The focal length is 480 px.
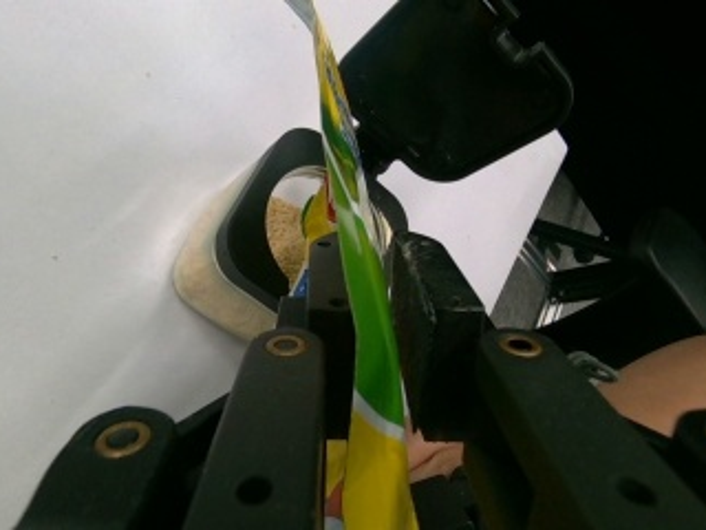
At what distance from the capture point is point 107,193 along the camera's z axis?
225 millimetres

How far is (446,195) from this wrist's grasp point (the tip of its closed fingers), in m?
0.27

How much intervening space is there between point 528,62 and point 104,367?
212 mm

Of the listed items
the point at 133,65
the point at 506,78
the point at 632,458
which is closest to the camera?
the point at 632,458

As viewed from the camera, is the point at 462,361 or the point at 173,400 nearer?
the point at 462,361

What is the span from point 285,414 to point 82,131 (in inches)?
8.66

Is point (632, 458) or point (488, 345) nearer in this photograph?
point (632, 458)

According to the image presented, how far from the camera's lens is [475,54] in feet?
0.56

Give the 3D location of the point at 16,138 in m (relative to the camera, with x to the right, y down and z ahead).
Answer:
(-0.152, -0.057, 0.206)

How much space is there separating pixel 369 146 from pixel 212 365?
0.436 feet

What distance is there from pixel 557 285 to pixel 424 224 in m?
1.37

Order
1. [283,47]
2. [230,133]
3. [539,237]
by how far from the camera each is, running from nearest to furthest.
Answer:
1. [230,133]
2. [283,47]
3. [539,237]

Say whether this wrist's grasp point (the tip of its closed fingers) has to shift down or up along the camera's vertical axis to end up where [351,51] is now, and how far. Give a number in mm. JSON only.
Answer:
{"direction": "up", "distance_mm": 84}

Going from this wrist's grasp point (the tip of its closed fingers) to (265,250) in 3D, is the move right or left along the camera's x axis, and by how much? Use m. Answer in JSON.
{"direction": "left", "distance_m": 0.036}

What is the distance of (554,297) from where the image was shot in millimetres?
1581

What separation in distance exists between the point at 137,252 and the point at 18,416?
0.281 feet

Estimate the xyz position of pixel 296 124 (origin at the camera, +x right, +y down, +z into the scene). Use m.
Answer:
(-0.036, -0.088, 0.298)

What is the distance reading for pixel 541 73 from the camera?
16.8cm

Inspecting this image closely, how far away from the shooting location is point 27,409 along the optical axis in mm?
190

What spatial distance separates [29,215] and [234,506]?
0.21 m

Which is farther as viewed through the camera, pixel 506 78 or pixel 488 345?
pixel 506 78

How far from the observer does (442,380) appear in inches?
3.30

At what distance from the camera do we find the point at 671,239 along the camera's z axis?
0.41 metres

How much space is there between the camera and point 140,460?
5.4cm

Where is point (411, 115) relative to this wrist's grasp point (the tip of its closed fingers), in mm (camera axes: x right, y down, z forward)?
(21, -63, 86)

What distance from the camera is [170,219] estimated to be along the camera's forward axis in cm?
24.1

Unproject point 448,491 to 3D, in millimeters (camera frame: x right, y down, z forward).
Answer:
(29, 69, 148)
